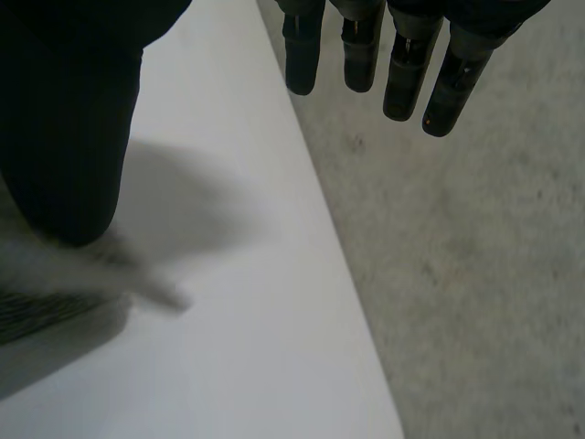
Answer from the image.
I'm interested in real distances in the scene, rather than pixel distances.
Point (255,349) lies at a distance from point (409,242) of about 11.0 in.
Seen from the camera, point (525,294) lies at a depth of 17.8 in.
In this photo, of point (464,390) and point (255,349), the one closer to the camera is point (255,349).
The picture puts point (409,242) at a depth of 19.9 in.
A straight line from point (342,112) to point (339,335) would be 12.4 in long.
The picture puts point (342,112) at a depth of 20.9 in.
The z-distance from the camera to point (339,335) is 18.0 in.
